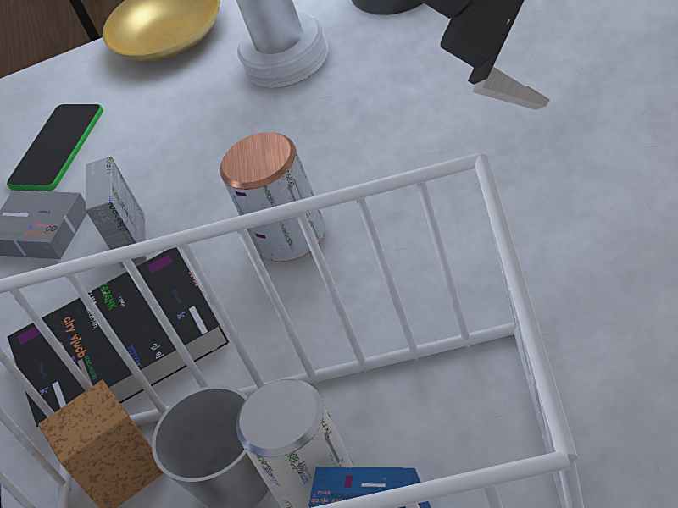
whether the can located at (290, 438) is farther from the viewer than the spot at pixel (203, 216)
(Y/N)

N.

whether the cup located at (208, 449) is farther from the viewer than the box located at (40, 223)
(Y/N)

N.

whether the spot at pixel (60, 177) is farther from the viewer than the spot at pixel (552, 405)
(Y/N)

Y.

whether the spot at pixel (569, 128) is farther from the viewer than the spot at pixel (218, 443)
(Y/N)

Y.

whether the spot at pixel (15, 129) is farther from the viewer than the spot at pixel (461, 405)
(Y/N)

Y.

